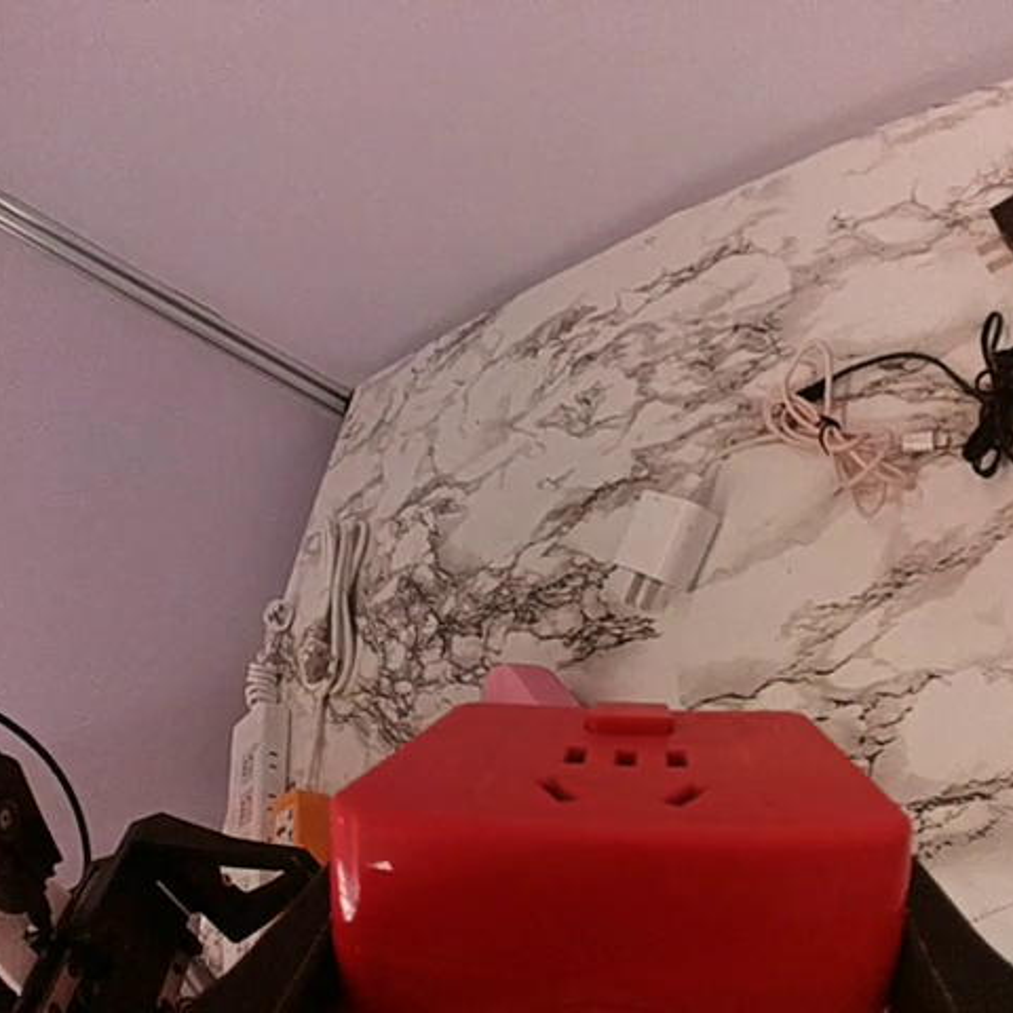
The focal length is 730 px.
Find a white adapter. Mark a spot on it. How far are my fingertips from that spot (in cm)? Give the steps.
Where the fingertips would meet: at (587, 870), depth ≈ 9.4 cm
White adapter: at (670, 532), depth ≈ 35.5 cm
Forward = object depth - fingertip depth = 35.5 - 9.4 = 26.1 cm
Right of the fingertips ≈ 4.3 cm
Down from the fingertips ≈ -3.6 cm
Straight-line distance = √(forward² + right² + down²) = √(26.1² + 4.3² + (-3.6)²) = 26.7 cm
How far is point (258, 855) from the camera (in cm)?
23.8
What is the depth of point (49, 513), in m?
0.661
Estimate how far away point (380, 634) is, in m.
0.575
